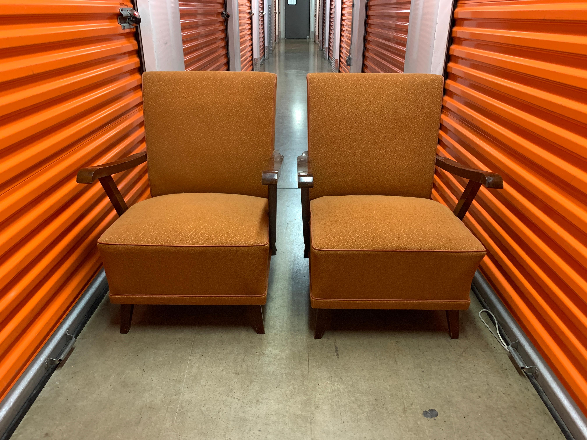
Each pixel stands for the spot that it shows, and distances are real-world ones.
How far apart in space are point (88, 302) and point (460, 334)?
1.69m

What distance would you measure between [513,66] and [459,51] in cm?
63

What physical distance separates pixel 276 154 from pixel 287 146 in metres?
2.11

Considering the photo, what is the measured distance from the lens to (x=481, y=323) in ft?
5.90

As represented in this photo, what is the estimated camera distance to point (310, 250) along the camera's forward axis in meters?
1.57

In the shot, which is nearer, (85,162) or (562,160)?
(562,160)

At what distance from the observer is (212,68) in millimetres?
4363

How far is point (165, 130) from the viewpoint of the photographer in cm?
186

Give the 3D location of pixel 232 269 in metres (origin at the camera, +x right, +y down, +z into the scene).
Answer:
(-0.24, 0.19, 1.54)

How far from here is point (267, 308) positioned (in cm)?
189

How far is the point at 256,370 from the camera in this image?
5.07 ft

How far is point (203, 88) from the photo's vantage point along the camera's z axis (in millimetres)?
1847

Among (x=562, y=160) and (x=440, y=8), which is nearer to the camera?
(x=562, y=160)

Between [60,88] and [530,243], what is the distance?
1.97 metres

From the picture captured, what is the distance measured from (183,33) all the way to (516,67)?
8.25 feet

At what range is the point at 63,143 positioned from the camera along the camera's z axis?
158cm

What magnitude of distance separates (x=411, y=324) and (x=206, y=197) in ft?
3.63

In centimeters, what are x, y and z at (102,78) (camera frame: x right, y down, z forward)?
(-93, -69, 190)

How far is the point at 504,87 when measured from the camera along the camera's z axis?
176cm

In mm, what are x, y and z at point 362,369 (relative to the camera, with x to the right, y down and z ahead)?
(274, 595, 1555)

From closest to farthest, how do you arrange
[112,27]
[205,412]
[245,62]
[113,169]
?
1. [205,412]
2. [113,169]
3. [112,27]
4. [245,62]

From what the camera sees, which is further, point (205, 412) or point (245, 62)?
point (245, 62)

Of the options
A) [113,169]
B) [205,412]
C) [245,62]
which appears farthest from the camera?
[245,62]
